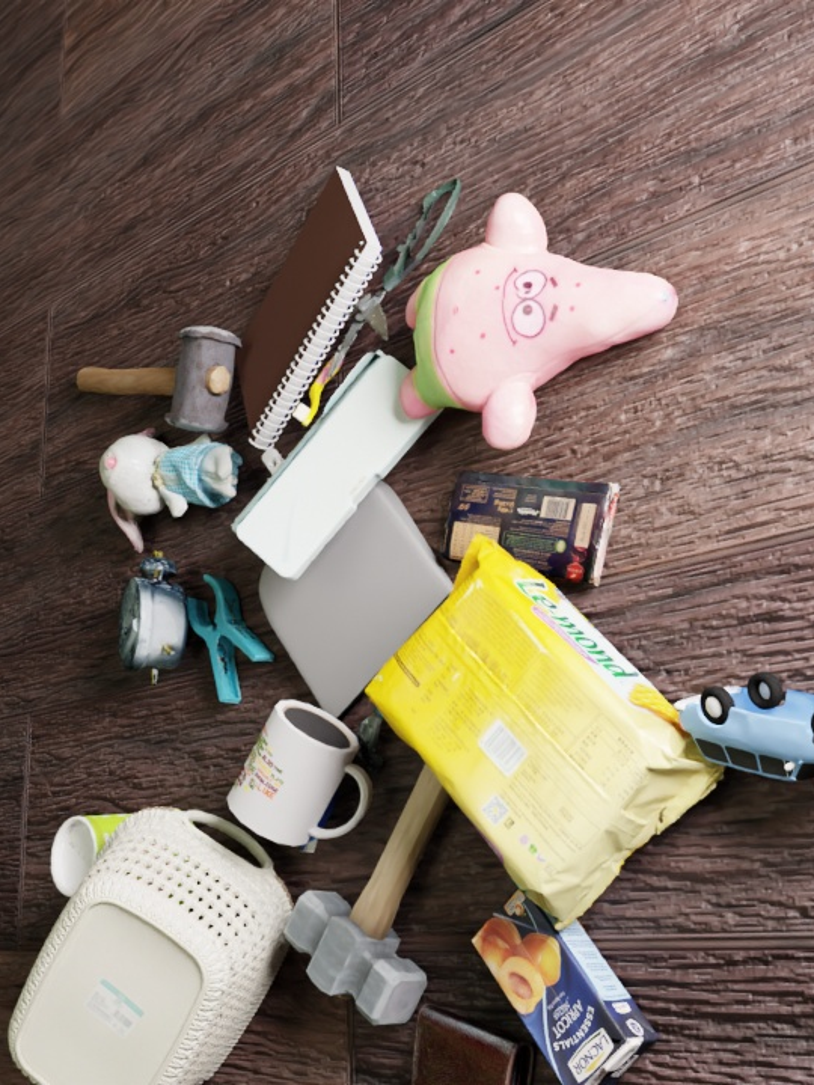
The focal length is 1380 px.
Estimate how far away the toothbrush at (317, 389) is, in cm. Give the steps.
Opposite edges: (336, 364), (298, 423)
Actual span parallel to the image plane: about 6.0 cm
Apparent span = sqrt((336 - 298)^2 + (423 - 364)^2) = 70 px
Depth = focal length * actual span / apparent span = 1380 * 6.0 / 70 = 118.3 cm
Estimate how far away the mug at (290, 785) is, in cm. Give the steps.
Opposite edges: (340, 720), (275, 844)
Actual span parallel to the image plane: about 11.2 cm
Apparent span = sqrt((340 - 275)^2 + (844 - 720)^2) = 140 px
Depth = focal length * actual span / apparent span = 1380 * 11.2 / 140 = 110.4 cm
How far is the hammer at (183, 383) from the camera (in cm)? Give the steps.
Opposite edges: (76, 379), (235, 379)
Actual span parallel to the image plane: about 16.3 cm
Apparent span = 235 - 76 = 159 px
Depth = focal length * actual span / apparent span = 1380 * 16.3 / 159 = 141.5 cm
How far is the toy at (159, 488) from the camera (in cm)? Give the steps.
Opposite edges: (112, 519), (232, 448)
Actual span parallel to the image plane: about 13.5 cm
Apparent span = sqrt((232 - 112)^2 + (519 - 448)^2) = 139 px
Depth = focal length * actual span / apparent span = 1380 * 13.5 / 139 = 134.0 cm
